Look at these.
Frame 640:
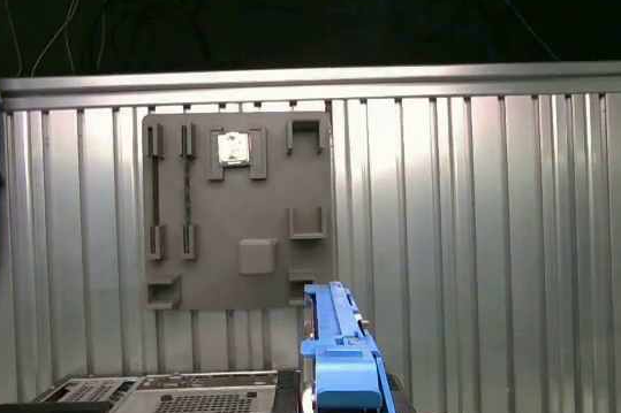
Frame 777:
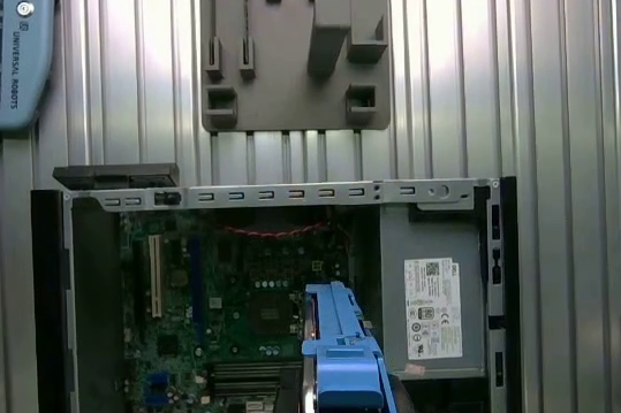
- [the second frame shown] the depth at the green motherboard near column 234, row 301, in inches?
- 19.3 inches.
